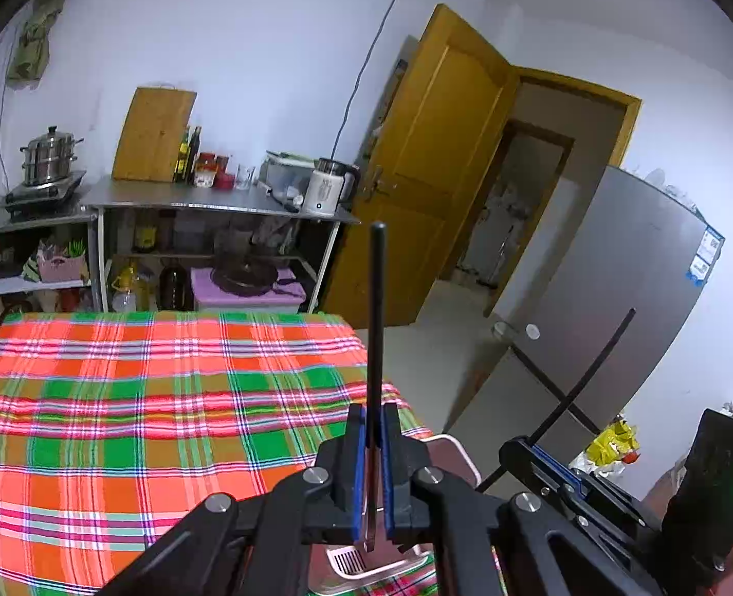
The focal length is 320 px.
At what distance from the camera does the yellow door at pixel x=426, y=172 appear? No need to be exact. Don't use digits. one hundred fifty-eight centimetres
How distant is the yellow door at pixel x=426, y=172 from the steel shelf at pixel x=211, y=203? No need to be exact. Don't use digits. one hundred nine centimetres
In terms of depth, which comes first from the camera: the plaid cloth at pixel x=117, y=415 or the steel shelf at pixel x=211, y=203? the plaid cloth
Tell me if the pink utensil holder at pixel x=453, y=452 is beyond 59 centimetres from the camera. no
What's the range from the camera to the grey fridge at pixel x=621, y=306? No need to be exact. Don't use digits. seventy-five centimetres
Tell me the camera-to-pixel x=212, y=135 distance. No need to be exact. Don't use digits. one hundred twenty-three centimetres
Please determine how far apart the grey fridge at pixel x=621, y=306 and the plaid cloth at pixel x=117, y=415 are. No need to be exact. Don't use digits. one hundred twenty centimetres
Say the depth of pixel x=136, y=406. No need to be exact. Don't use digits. thirty centimetres
